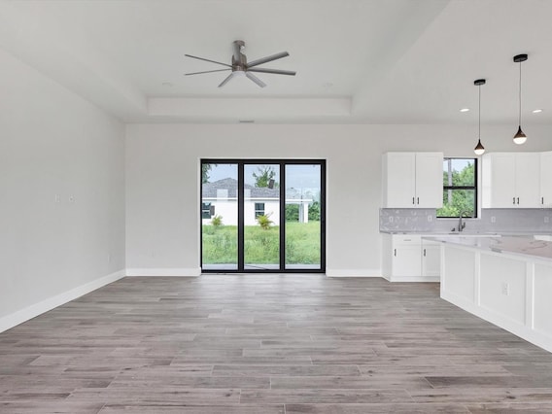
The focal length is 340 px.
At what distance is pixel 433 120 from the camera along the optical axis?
240 inches

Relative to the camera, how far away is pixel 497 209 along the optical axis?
21.4 ft

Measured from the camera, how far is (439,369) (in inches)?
106

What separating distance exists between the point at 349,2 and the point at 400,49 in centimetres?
84

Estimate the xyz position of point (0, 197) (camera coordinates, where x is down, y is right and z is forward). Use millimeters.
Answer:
(-92, -2757, 3306)

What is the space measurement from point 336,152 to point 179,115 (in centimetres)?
291

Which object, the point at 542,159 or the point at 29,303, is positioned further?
the point at 542,159

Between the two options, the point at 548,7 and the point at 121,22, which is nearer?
the point at 548,7

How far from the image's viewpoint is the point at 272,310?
164 inches

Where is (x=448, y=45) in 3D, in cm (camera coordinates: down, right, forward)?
(-153, 163, 328)

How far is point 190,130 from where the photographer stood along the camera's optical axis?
632cm

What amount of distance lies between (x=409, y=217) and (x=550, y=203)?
231cm

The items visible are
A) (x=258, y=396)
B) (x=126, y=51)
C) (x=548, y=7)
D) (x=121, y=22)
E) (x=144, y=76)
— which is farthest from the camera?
(x=144, y=76)

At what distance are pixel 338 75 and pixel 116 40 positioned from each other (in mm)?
2842

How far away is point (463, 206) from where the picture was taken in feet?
21.5

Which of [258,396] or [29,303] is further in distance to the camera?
[29,303]

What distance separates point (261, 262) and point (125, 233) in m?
2.60

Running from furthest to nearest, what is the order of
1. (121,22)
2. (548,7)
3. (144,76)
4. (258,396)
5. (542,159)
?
1. (542,159)
2. (144,76)
3. (121,22)
4. (548,7)
5. (258,396)

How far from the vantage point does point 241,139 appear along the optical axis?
251 inches

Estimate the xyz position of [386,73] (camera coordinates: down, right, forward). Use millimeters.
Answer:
(-1587, 1306, 4099)

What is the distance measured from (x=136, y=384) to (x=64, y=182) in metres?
3.11

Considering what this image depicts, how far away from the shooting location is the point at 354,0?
302 cm

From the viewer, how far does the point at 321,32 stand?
360 cm
